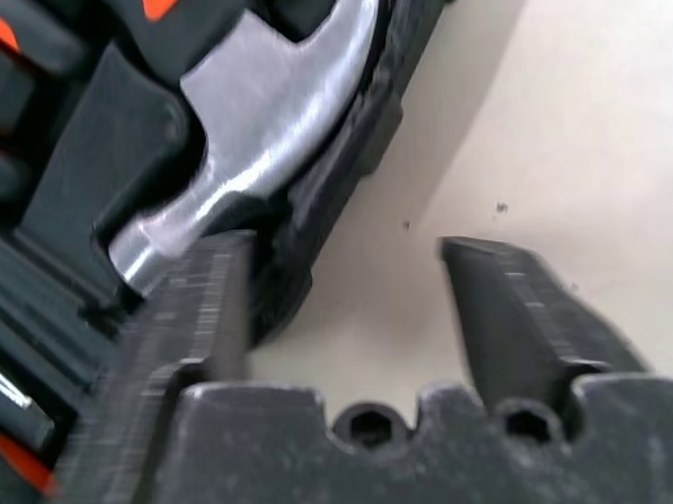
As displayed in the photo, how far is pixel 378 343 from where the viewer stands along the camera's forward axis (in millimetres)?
127

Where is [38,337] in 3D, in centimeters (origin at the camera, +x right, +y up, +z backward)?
(-7.2, -2.1, -12.2)

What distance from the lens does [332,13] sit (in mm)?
102

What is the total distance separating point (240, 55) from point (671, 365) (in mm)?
112

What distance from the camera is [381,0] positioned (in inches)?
3.96

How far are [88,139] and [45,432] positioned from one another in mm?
72

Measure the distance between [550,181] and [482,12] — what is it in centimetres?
4.5

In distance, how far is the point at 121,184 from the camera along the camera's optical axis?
113mm

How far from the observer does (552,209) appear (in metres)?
0.120

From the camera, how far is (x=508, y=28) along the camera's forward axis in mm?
125

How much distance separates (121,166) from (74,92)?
25 millimetres

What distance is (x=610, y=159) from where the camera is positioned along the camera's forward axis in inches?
4.63

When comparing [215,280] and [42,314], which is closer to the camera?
[215,280]

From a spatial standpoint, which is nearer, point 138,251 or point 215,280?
point 215,280

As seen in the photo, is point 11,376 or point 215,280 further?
point 11,376

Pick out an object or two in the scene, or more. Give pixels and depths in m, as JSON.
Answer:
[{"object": "hammer", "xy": [281, 105], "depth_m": 0.103}]

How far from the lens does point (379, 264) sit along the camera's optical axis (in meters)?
0.128

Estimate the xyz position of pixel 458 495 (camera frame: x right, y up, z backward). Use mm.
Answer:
(9, -19, -41)
